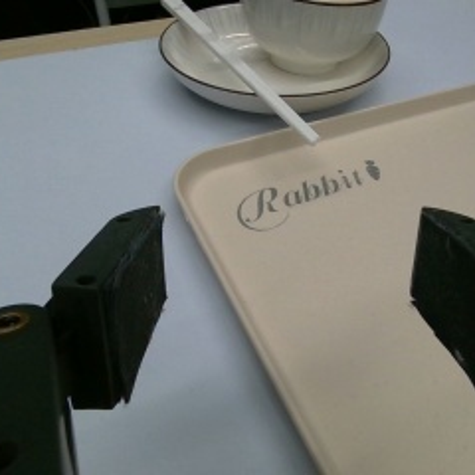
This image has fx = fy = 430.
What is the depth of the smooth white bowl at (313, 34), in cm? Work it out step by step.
Actual size: about 8.9 cm
Opposite edges: (256, 37), (373, 37)
Size in the image = 373 - 256 = 117 px
Depth = focal length * actual size / size in the image = 430 * 8.9 / 117 = 32.7 cm
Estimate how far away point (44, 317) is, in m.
0.070
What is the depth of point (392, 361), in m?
0.187
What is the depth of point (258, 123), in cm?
31.5
